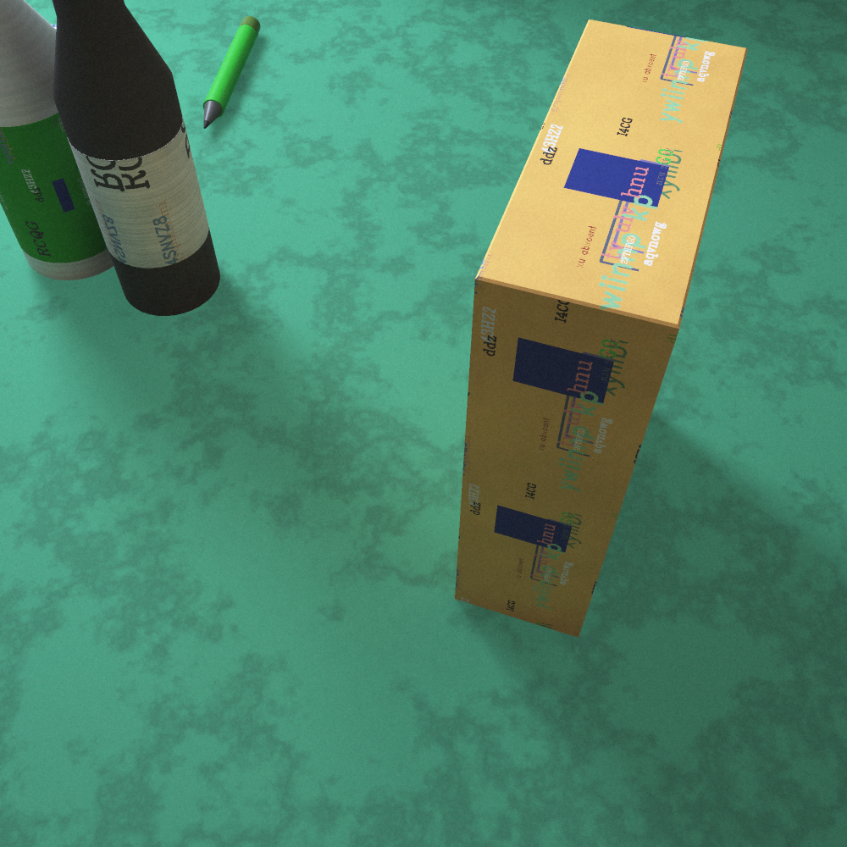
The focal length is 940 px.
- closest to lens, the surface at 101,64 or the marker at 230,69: surface at 101,64
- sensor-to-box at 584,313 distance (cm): 27.8
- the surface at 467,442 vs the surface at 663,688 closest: surface at 467,442
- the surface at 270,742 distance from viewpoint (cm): 41.5
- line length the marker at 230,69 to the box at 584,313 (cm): 51.5
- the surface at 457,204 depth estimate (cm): 62.9
